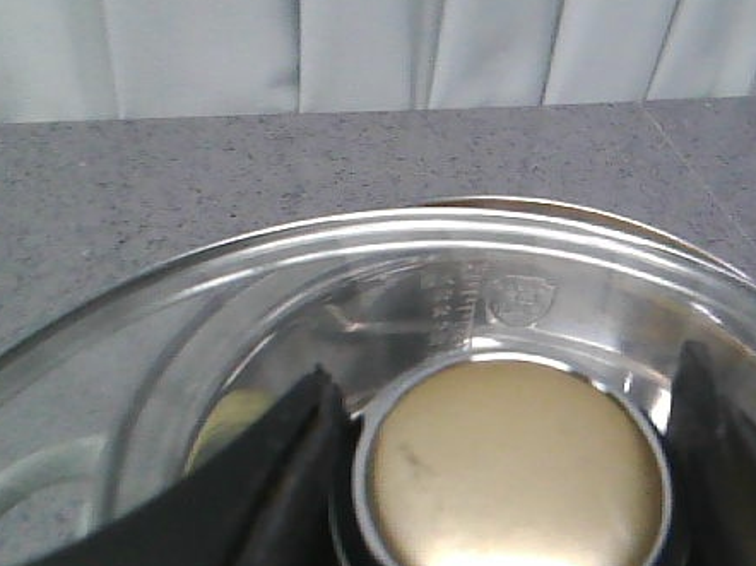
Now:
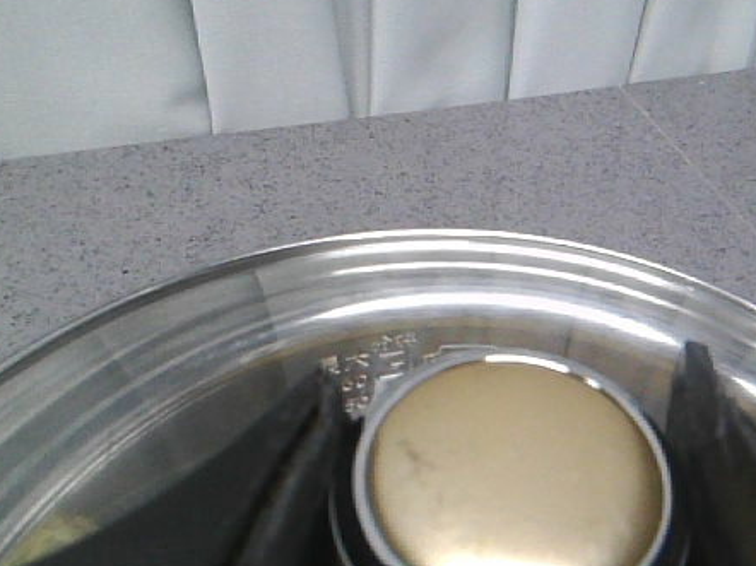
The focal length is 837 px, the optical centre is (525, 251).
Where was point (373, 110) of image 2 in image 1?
[431, 105]
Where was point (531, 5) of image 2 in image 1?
[570, 27]
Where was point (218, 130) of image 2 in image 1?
[303, 110]
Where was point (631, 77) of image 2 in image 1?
[649, 95]
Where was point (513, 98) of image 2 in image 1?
[548, 104]
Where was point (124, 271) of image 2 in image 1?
[232, 214]
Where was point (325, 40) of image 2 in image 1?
[399, 42]
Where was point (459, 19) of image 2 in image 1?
[509, 34]
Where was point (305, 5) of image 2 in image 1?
[387, 13]
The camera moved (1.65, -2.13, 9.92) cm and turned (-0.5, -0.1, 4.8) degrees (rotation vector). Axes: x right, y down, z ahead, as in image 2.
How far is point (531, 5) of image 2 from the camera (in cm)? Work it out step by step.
In image 1: (570, 27)
Lens distortion: small
Without the rotation = (570, 27) rotated by (0.5, 0.1, -4.8) degrees = (552, 16)
Parallax in x = 552 − 531 = 21 px
Pixels from centre = 552 − 525 = 27 px
Depth = (focal length × move right − pixels from centre × move ahead) ÷ parallax = (837 × 1.65 − 27 × 9.92) ÷ 21 = (1381.05 − 267.84) ÷ 21 = 1113.21 ÷ 21 = 53.0 cm
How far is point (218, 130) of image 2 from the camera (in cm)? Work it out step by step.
In image 1: (303, 110)
Lens distortion: small
Without the rotation = (303, 110) rotated by (0.5, 0.1, -4.8) degrees = (293, 122)
Parallax in x = 293 − 218 = 75 px
Pixels from centre = 293 − 525 = -232 px
Depth = (focal length × move right − pixels from centre × move ahead) ÷ parallax = (837 × 1.65 − (-232) × 9.92) ÷ 75 = (1381.05 − (-2301.44)) ÷ 75 = 3682.49 ÷ 75 = 49.1 cm
